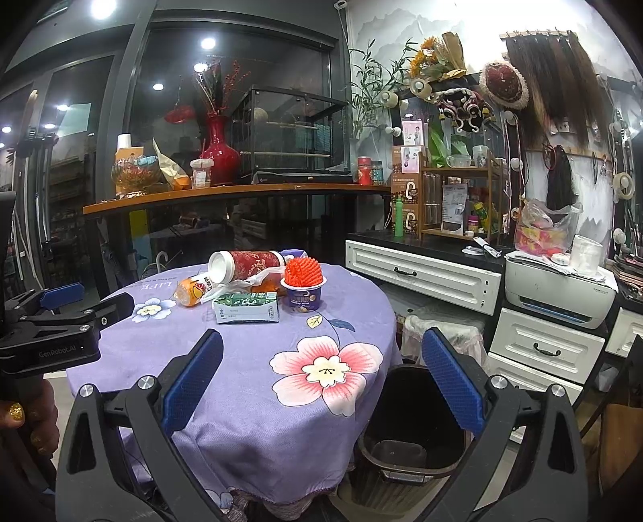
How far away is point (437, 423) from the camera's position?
49.7 centimetres

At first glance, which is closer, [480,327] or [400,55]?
[480,327]

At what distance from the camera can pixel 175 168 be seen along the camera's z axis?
2.689 feet

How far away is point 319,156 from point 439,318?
1159 millimetres

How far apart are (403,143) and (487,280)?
3.126 feet

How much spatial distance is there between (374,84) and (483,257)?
4.148 feet

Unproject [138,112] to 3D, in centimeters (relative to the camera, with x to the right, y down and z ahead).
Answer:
(-139.2, -111.5, 123.0)

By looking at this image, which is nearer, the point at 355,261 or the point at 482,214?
the point at 482,214

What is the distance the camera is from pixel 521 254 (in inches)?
22.67

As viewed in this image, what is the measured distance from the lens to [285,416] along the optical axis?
23.2 cm

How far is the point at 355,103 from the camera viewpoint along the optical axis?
1.44m

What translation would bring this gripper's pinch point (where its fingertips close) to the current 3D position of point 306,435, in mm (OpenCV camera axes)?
(-18, 159, 94)

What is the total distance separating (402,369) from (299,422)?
0.39m

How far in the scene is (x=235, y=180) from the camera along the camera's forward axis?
1171 millimetres

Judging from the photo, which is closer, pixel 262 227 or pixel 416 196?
pixel 416 196

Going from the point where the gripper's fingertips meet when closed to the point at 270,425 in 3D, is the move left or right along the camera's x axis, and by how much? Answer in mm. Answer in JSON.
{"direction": "left", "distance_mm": 56}

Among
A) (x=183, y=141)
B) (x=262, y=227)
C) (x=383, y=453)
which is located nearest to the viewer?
(x=383, y=453)

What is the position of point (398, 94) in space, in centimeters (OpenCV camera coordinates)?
(45.4, -98.1, 118.0)

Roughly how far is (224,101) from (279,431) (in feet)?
4.53

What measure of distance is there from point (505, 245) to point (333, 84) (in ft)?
5.46

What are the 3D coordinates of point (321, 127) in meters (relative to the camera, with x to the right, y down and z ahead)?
(-0.005, -0.944, 1.590)

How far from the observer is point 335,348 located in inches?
14.40

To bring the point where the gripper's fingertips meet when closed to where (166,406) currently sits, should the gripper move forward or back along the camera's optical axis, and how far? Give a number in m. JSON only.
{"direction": "back", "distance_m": 0.070}

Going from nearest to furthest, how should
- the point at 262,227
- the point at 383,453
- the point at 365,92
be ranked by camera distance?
the point at 383,453 → the point at 365,92 → the point at 262,227

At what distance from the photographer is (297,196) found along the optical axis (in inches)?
89.29

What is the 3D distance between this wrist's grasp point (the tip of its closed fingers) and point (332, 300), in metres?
0.42

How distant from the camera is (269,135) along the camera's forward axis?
116.9 centimetres
